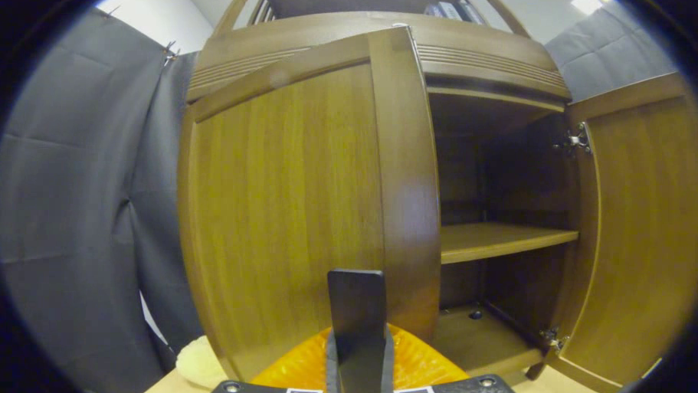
Estimate the distance between the camera and point <368, 213>. [centimetres]
14.4 cm

If you measured from the camera, would point <341, 155> or point <394, 363> be closer?
point <394, 363>

Am I right that point <434, 212> is closer to the camera than point <347, 205>, or not?
yep

Point <367, 275> is less than 6.5 cm from camera, true?
nope

What depth would a depth sensor at the camera report for point <299, 244>? [centimetres]
16.4 cm

